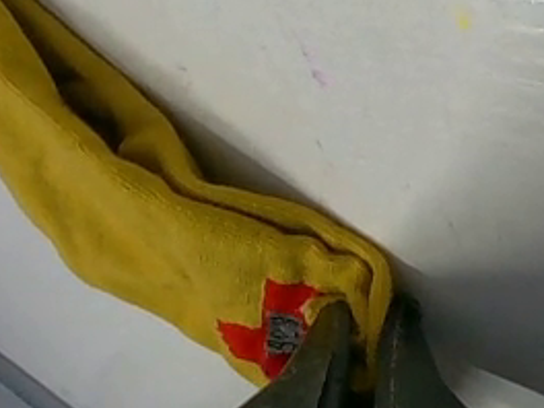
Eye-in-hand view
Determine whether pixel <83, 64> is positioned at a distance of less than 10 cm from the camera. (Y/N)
N

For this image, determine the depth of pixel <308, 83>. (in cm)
Depth: 12.0 cm.

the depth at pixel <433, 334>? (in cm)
I'd estimate 14.0 cm.

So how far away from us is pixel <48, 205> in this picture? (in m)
About 0.197 m from the camera.

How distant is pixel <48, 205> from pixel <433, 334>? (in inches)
Looks like 3.9 in.

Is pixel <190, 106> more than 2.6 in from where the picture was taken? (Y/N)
Y

